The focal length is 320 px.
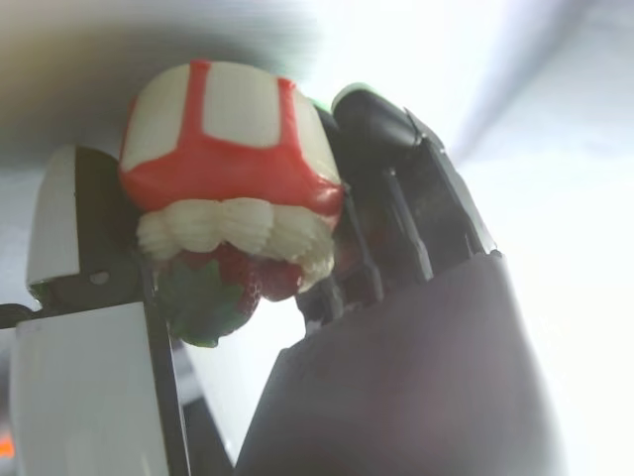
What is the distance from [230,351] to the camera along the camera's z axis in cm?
19.0

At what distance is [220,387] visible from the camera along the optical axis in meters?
0.180

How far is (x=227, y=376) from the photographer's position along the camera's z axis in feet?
0.603

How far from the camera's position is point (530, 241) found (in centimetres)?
25.7

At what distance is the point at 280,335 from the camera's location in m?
0.203
